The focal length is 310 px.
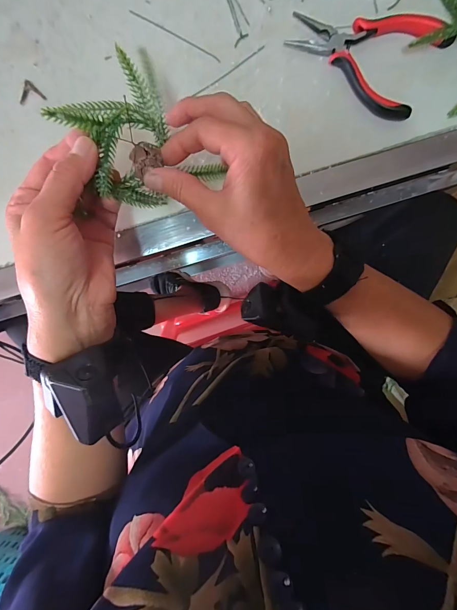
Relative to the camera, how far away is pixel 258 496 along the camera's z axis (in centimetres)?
19.2

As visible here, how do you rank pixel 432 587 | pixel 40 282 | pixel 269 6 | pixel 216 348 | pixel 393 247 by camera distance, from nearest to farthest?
pixel 432 587 < pixel 40 282 < pixel 269 6 < pixel 216 348 < pixel 393 247

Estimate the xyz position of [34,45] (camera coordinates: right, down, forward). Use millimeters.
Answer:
(-176, -235, 278)

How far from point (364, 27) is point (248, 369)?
326 mm

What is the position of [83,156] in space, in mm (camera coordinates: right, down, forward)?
(-90, -92, 191)

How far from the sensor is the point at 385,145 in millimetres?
286

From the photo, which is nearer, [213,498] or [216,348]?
[213,498]

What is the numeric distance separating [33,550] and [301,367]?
26.6cm

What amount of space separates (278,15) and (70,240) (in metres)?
0.275

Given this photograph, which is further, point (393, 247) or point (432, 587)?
point (393, 247)

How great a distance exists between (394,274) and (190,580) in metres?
0.482

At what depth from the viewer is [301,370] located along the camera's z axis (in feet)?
1.038

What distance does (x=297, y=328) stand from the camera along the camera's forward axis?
237 mm

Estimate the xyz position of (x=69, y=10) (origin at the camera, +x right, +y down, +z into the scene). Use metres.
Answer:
(-0.143, -0.265, 0.276)

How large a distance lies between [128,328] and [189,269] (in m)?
0.402

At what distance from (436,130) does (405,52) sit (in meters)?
0.073

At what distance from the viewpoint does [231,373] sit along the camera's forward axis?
0.306m

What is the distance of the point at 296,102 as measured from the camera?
283 mm

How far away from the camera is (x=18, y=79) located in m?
0.280

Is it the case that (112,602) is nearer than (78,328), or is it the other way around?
(112,602)

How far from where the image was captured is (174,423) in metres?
0.278

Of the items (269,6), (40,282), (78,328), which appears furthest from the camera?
(269,6)

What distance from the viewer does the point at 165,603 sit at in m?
0.148
